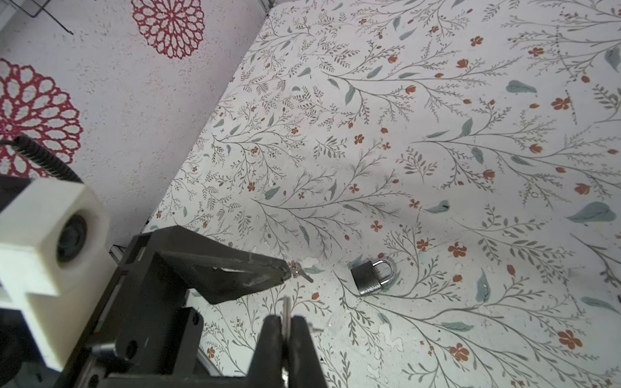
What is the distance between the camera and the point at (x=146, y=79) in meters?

0.571 meters

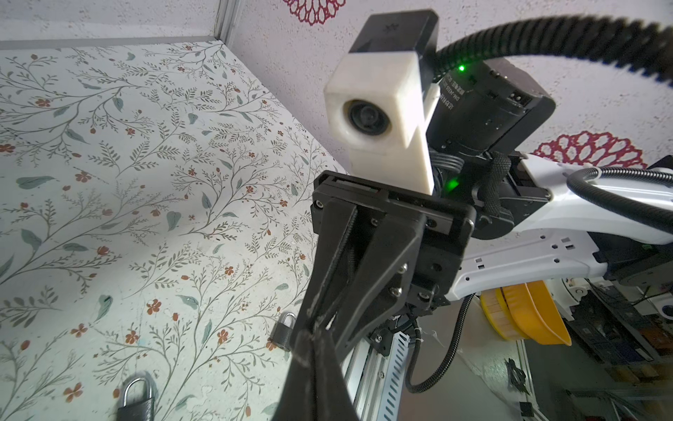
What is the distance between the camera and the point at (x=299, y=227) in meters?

0.498 meters

